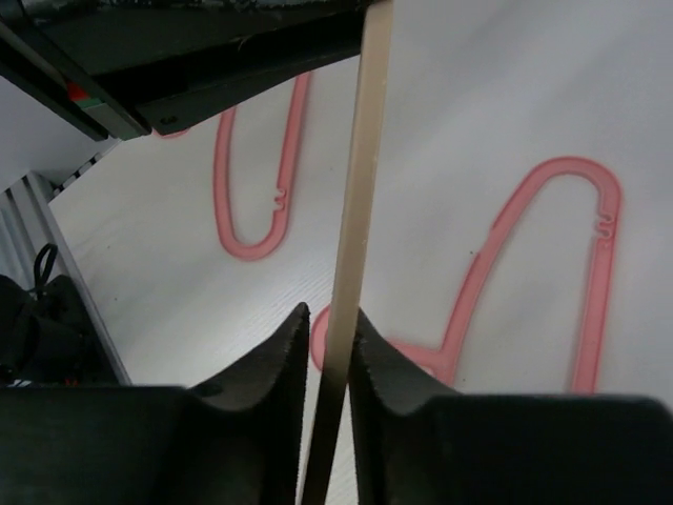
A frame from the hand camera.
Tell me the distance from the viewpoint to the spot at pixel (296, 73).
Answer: I'd say 12.1 cm.
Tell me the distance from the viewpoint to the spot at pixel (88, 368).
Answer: I'd say 42.3 cm.
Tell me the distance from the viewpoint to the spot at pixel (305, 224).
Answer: I'd say 42.5 cm.
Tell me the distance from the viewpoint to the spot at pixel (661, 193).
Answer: I'd say 33.9 cm.
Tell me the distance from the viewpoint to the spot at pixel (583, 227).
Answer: I'd say 34.7 cm.
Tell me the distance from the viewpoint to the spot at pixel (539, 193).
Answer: I'd say 36.8 cm.
